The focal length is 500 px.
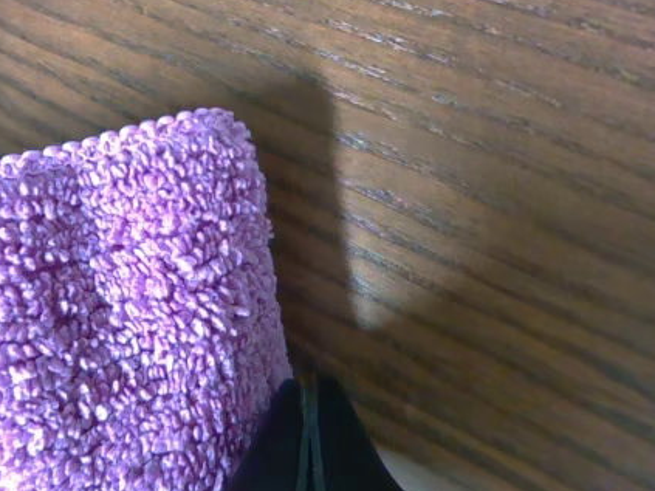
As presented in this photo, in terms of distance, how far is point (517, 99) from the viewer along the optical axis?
0.09 m

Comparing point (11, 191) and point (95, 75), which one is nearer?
point (11, 191)

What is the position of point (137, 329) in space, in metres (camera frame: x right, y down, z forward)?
(-0.031, 0.013, 0.080)

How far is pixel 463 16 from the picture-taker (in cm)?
8.5

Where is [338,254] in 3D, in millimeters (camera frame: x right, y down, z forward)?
(2, 2, 95)

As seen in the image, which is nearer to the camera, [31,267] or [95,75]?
[31,267]

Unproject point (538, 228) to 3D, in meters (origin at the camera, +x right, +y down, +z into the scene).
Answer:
(0.036, -0.003, 0.087)

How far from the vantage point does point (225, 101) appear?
0.316 feet

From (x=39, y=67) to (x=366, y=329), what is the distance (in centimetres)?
8.9

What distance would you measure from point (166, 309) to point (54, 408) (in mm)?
22

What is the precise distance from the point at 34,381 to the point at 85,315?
0.01m

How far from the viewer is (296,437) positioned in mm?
71

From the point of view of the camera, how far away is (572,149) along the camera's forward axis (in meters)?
0.08

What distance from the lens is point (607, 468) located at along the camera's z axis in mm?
88

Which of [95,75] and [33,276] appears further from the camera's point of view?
[95,75]

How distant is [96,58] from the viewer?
4.00 inches

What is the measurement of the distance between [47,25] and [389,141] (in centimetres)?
7.8

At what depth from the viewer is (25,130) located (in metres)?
0.11

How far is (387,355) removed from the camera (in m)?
0.10

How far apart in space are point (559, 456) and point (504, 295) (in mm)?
30

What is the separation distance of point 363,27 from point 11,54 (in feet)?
0.26
